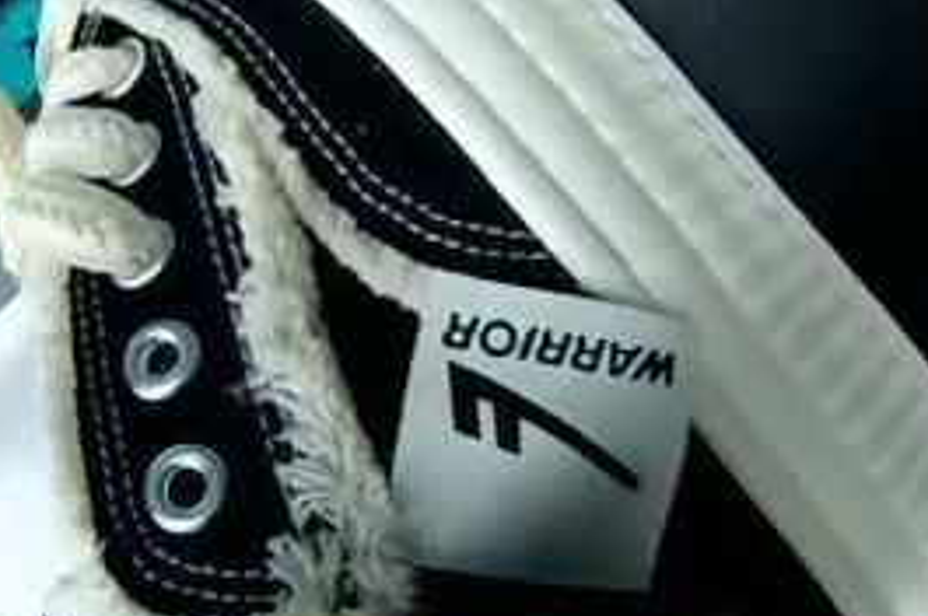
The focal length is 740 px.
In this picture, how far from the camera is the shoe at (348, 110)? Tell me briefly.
About 3.7 inches from the camera.
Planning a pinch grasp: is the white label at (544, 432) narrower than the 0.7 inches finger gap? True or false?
False
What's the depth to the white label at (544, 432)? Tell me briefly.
Close to 3.2 inches.
